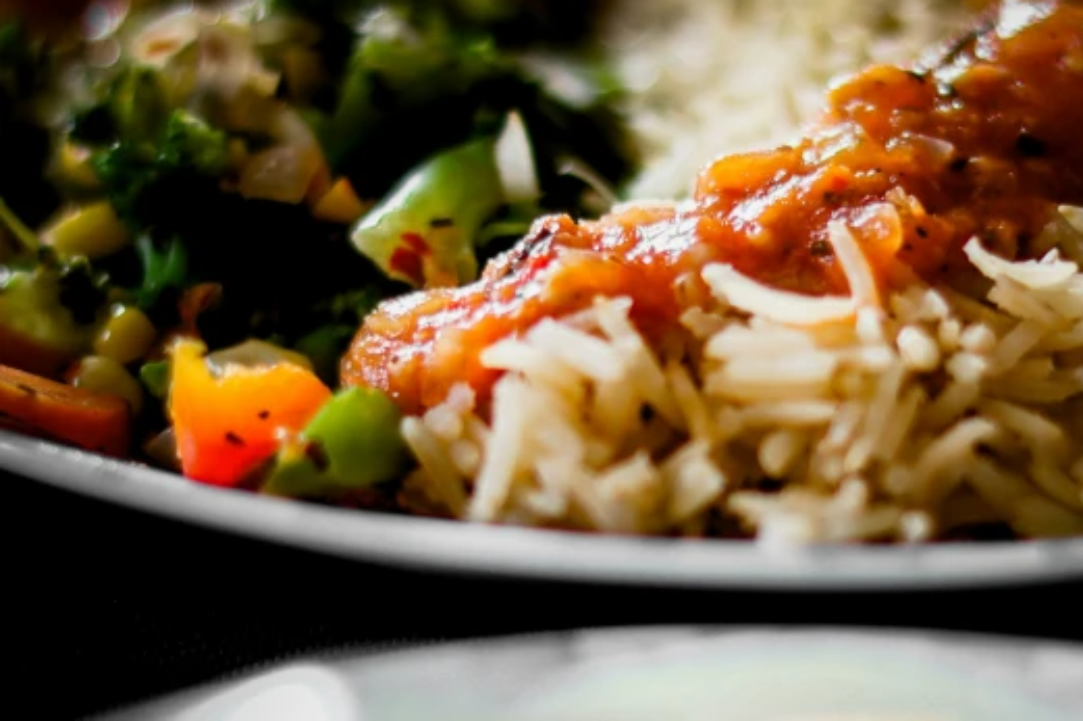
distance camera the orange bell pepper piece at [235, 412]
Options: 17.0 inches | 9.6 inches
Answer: 9.6 inches
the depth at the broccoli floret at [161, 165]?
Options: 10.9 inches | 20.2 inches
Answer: 10.9 inches
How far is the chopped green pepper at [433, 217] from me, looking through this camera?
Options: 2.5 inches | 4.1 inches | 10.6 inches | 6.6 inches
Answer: 10.6 inches
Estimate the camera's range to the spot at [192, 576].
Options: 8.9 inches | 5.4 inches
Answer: 8.9 inches
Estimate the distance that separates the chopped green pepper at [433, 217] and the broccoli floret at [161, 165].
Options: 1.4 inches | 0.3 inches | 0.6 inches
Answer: 1.4 inches
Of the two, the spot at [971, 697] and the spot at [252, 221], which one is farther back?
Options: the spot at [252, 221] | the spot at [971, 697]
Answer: the spot at [252, 221]
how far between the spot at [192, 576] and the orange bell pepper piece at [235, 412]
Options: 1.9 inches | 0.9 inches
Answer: 0.9 inches
